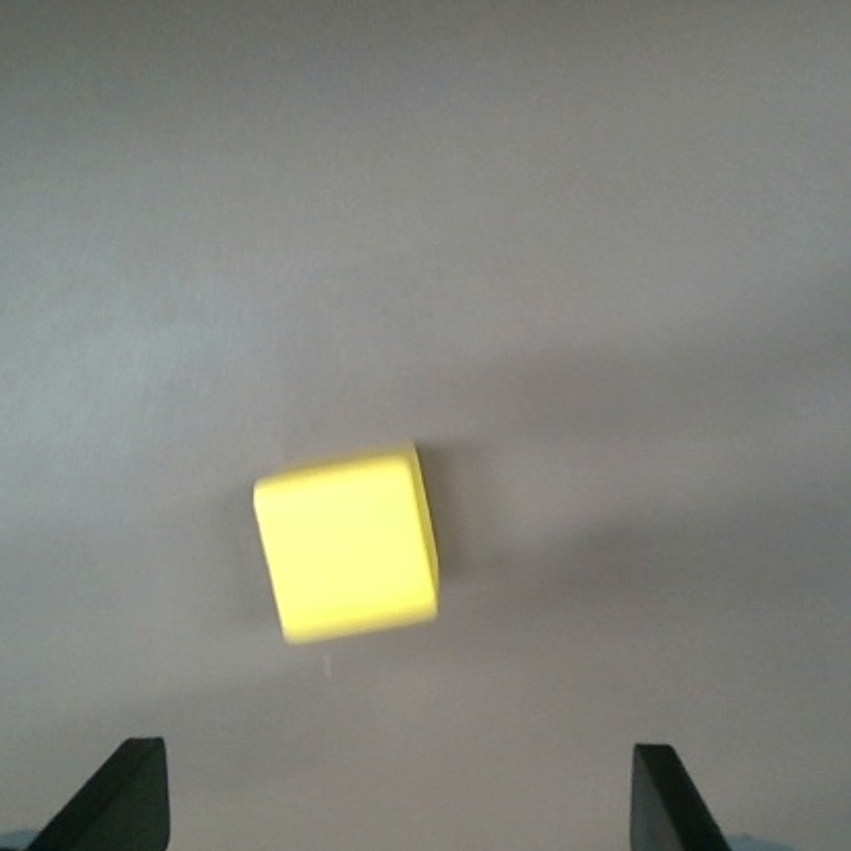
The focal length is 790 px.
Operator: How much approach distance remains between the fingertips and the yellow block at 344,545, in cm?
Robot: 8.3 cm
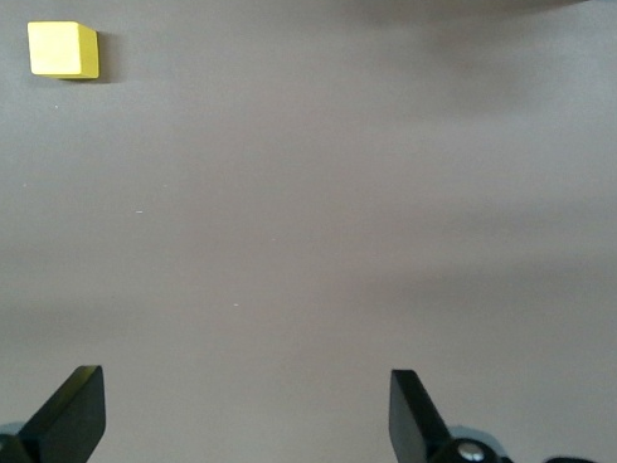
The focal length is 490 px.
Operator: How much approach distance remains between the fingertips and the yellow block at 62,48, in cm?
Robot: 32.8 cm
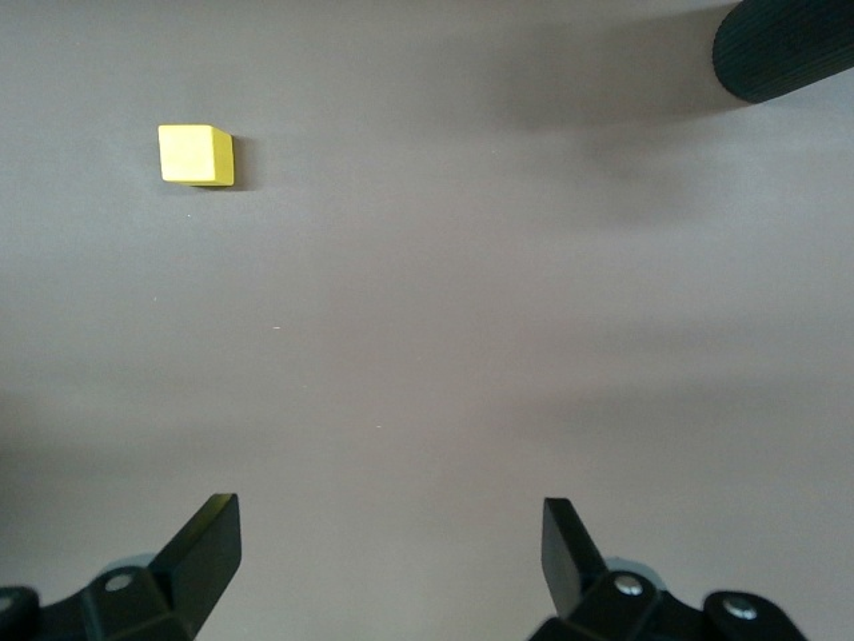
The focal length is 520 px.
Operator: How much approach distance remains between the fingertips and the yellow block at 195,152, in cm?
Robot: 32.6 cm
